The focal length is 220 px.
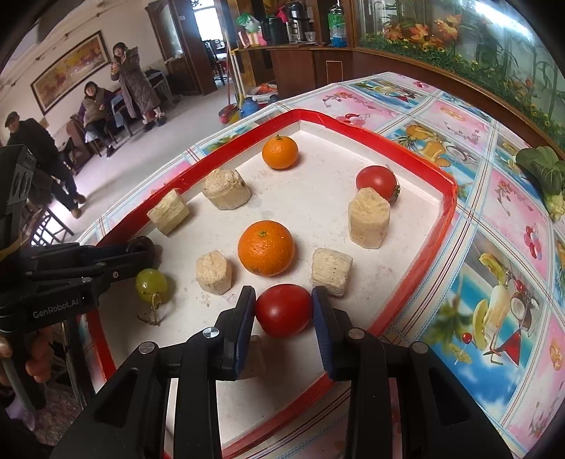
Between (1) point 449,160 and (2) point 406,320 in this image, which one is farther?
(1) point 449,160

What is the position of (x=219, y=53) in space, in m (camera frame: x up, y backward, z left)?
(3.201, -2.710, 1.082)

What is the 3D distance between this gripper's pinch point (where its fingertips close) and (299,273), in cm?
2.2

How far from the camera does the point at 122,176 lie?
1.821 m

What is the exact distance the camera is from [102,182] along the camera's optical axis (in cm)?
190.7

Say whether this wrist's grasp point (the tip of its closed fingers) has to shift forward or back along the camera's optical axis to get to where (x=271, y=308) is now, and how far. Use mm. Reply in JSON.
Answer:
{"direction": "back", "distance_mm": 24}

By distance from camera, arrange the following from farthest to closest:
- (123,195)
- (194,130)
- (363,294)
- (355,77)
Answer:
(194,130) → (123,195) → (355,77) → (363,294)

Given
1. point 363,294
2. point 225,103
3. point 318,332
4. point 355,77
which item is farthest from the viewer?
point 225,103

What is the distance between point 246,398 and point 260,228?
0.106 m

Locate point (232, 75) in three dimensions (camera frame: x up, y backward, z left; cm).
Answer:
(151.5, -160.4, 45.0)

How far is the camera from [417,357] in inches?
2.30

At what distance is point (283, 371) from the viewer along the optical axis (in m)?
0.109

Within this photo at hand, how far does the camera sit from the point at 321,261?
4.82 inches

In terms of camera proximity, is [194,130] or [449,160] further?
[194,130]

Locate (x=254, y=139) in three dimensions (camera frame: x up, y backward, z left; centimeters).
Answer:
(10.5, -22.0, 2.9)

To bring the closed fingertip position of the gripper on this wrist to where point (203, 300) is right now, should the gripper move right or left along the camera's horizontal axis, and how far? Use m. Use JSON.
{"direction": "left", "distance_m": 0.055}

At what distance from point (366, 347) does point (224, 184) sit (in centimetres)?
14.9

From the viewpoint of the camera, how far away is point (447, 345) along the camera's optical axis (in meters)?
0.098

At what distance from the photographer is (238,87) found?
1.680m

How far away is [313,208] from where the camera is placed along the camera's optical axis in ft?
0.570

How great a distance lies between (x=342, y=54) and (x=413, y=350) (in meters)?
1.453

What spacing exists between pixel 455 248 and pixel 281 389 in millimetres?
165

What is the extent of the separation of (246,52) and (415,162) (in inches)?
78.50

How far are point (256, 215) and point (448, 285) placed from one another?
16.3cm

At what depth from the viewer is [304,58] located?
3.329 ft

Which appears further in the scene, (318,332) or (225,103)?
(225,103)

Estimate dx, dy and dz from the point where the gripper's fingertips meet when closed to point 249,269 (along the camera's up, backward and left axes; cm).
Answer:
(1.5, -0.5, 2.0)
